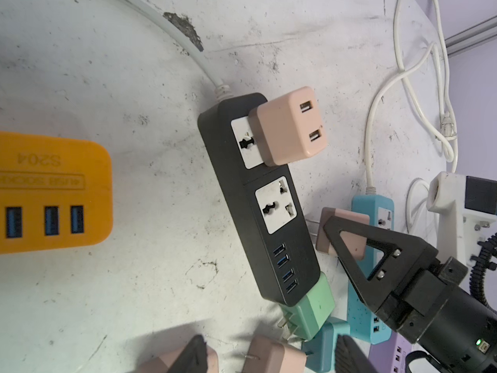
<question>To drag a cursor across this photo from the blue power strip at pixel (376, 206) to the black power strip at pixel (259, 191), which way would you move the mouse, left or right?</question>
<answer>Left.</answer>
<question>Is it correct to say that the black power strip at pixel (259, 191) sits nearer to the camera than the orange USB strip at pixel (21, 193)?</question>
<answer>No.</answer>
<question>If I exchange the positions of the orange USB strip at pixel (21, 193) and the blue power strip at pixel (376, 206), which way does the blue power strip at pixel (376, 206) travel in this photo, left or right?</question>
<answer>Left.</answer>
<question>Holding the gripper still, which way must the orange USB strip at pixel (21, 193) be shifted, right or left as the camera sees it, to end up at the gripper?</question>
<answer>Right.</answer>
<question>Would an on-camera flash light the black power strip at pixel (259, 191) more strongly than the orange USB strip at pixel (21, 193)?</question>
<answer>No.</answer>
